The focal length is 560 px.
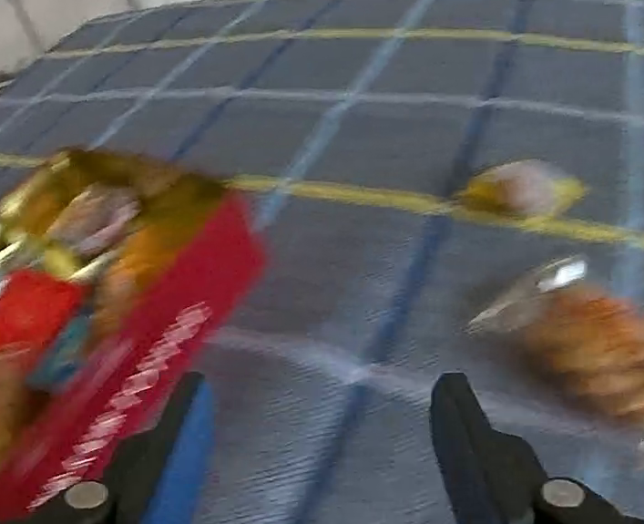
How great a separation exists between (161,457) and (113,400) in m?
0.152

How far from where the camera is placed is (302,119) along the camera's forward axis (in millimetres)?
378

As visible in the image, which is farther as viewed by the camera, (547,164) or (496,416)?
(547,164)

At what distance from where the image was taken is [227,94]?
1.424 feet

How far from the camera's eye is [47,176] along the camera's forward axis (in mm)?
350

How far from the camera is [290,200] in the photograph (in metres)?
0.318

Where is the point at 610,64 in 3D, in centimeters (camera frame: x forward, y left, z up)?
(35.1, -21.1, 14.2)

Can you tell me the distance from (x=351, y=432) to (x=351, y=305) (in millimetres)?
64

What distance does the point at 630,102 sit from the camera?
1.035 ft

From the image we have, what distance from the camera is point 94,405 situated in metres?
0.216

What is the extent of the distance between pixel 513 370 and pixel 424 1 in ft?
1.329

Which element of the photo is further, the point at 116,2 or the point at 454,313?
the point at 116,2

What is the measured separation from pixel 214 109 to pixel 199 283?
210 millimetres

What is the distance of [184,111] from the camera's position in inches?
16.96

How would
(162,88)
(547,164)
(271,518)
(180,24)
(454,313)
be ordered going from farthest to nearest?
(180,24) → (162,88) → (547,164) → (454,313) → (271,518)

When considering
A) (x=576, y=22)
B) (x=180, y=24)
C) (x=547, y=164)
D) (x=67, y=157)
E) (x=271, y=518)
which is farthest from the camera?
(x=180, y=24)

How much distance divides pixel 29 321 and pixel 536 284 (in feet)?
0.818

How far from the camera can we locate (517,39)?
0.400m

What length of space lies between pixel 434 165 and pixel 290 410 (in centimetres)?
16.4

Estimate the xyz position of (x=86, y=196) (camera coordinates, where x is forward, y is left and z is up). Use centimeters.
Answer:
(33.4, 15.0, 4.1)

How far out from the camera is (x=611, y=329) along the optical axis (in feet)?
0.625

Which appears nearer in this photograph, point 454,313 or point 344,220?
point 454,313

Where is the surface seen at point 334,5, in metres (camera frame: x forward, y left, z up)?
(0.531, -0.013, 0.262)
